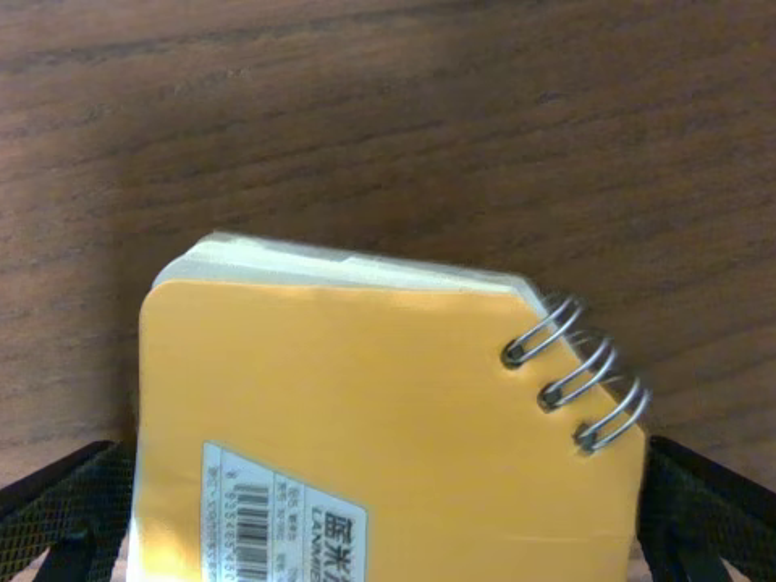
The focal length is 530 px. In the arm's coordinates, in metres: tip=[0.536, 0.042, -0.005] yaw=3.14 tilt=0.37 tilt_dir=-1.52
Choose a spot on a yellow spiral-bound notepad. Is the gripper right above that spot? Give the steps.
Yellow spiral-bound notepad: pixel (367, 422)
Where the gripper would land: (375, 480)
Offset right in the image ≈ -0.001 m
Offset up in the image ≈ 0.016 m
Image right, in the arm's axes = (cos(yaw), sin(yaw)) = (cos(3.14), sin(3.14)) = (-1.000, 0.002)
Image up, in the arm's axes = (-sin(yaw), cos(yaw)) = (-0.002, -1.000)
Move = offset right * image right + offset up * image up = -0.001 * (-1.000, 0.002) + 0.016 * (-0.002, -1.000) = (0.001, -0.016) m
New position = tip + move = (0.536, 0.042) + (0.001, -0.016) = (0.537, 0.026) m
Distance to move = sqrt(0.001^2 + (-0.016)^2) = 0.016 m
Lined up (within 0.02 m)? 0.016 < 0.02, so yes
